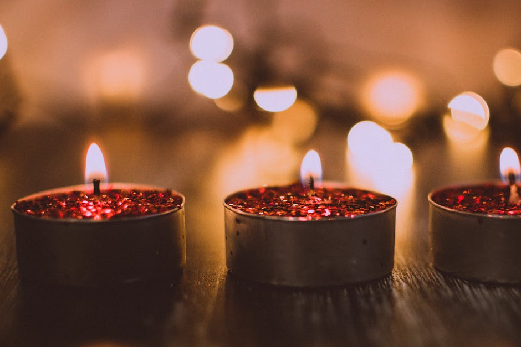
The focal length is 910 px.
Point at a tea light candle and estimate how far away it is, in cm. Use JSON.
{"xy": [310, 232], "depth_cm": 18.4}
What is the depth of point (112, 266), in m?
0.19
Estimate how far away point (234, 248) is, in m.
0.19
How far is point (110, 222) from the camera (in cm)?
18.4
